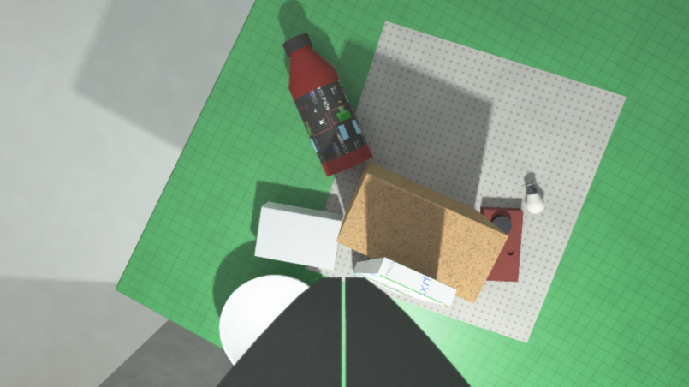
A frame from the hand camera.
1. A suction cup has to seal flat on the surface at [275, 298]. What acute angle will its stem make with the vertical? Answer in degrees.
2
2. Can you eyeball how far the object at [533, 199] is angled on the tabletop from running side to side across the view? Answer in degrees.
73
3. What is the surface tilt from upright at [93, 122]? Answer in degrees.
90
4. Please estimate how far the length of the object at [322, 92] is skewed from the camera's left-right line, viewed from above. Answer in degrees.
67
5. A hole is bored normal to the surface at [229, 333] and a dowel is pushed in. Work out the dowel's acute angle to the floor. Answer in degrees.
19
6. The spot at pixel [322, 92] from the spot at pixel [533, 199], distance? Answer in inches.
10.3
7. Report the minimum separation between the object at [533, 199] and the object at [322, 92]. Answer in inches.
6.8
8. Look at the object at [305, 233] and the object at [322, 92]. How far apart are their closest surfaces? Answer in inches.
1.8
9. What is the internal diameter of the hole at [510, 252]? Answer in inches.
0.3
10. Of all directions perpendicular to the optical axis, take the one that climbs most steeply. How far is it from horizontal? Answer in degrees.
9
